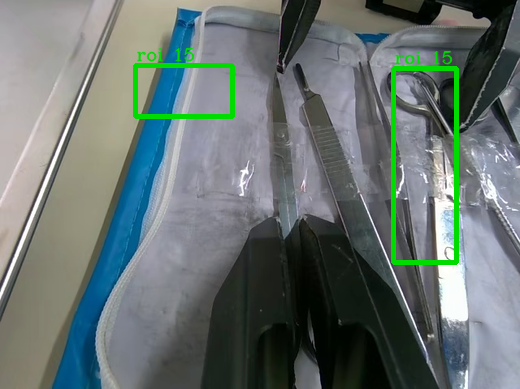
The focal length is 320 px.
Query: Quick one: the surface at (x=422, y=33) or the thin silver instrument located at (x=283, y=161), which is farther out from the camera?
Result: The surface at (x=422, y=33).
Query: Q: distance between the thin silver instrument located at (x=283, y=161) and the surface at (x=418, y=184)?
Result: Roughly 4.8 cm.
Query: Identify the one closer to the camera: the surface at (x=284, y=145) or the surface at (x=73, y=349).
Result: The surface at (x=73, y=349).
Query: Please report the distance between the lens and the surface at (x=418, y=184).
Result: Roughly 11.2 cm.
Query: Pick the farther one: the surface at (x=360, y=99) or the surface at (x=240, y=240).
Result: The surface at (x=360, y=99).
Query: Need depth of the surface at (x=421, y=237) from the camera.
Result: Roughly 10.3 cm.
